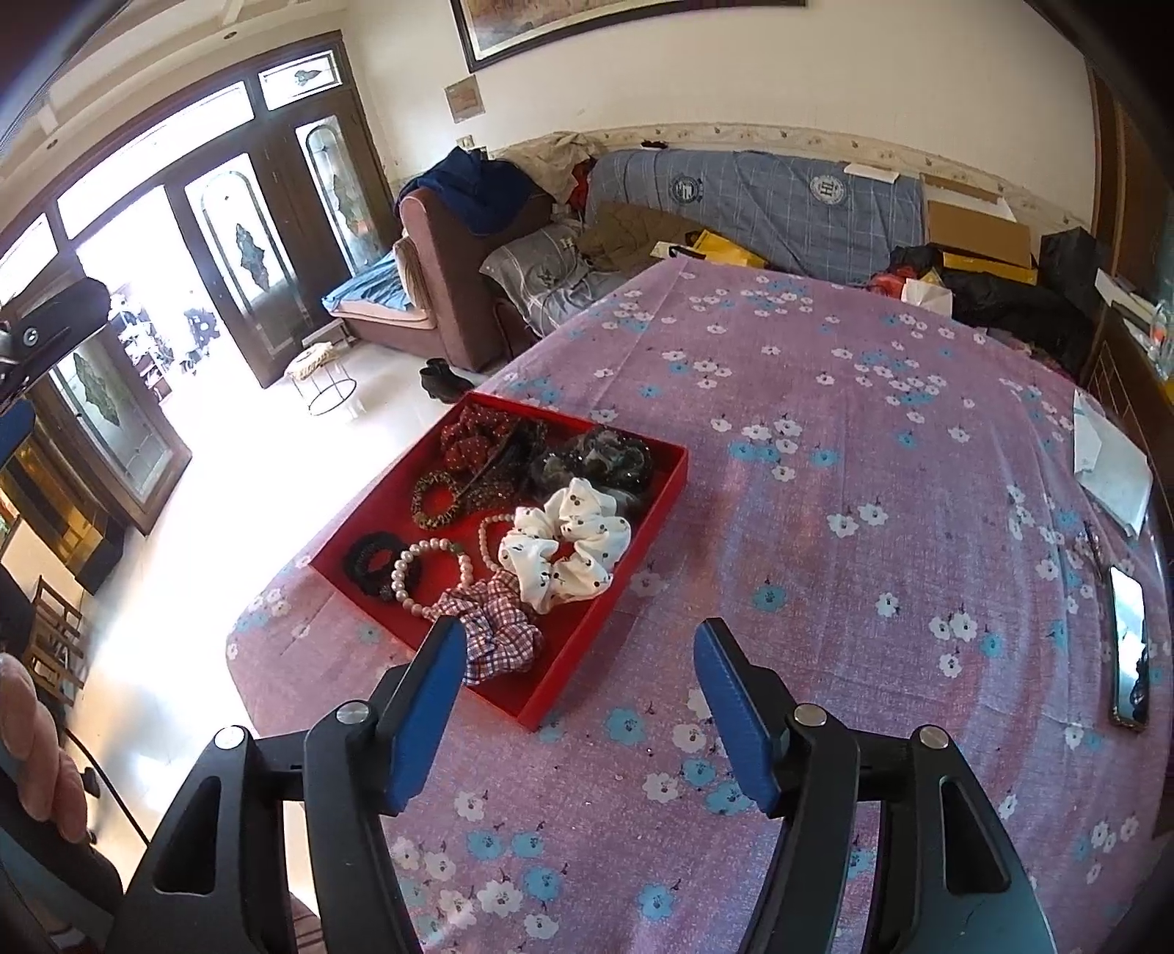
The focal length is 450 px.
Prompt: Poking the black scrunchie located at <356, 564> so it moves toward the image's vertical centre line: right or left side?
Response: left

Prompt: Placing cropped thumbnails of the white dotted scrunchie located at <580, 514> and the black scrunchie located at <356, 564> side by side in their original left-to-right order, which would be at the right end, the white dotted scrunchie located at <580, 514> or the black scrunchie located at <356, 564>?
Response: the white dotted scrunchie

